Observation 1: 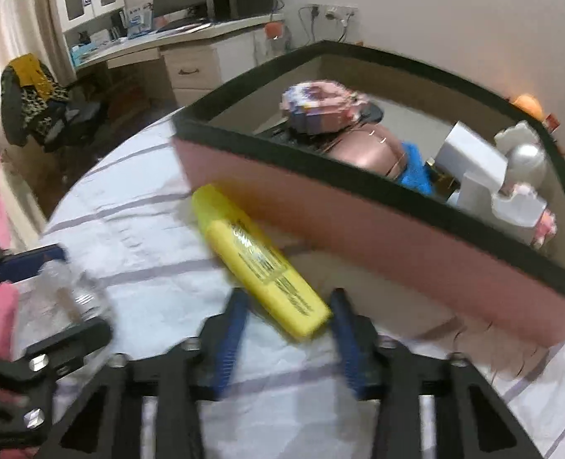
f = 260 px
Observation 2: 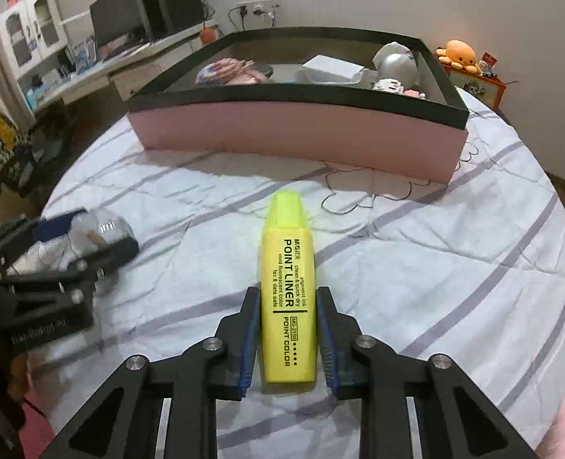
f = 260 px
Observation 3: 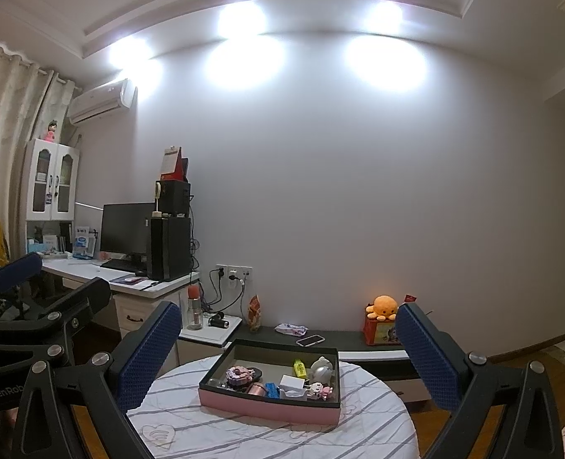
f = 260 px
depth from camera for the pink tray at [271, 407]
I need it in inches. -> Around 15 inches
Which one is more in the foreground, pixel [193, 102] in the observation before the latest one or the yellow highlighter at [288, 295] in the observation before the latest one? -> The yellow highlighter at [288, 295] in the observation before the latest one
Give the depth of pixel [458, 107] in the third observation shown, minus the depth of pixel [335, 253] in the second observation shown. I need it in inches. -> 49 inches
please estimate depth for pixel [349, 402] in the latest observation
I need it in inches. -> Around 17 inches
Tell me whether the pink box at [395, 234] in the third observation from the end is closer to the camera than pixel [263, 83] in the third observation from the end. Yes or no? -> Yes
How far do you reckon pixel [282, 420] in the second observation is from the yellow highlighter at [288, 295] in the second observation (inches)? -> Around 2 inches
